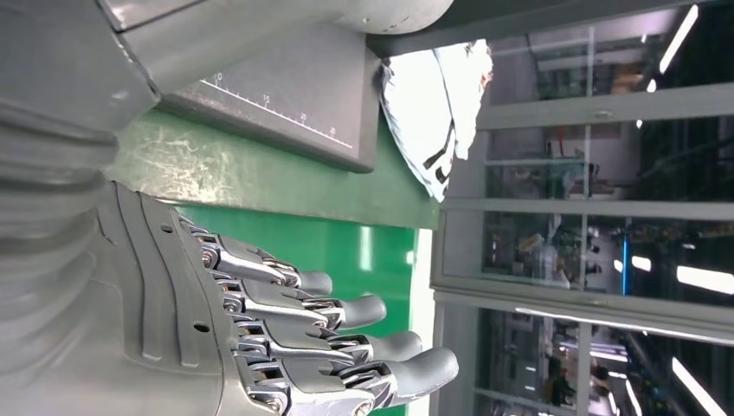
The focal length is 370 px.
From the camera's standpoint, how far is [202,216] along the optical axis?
0.311m

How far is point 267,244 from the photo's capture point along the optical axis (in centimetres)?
38.1

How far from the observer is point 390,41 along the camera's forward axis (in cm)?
42.2
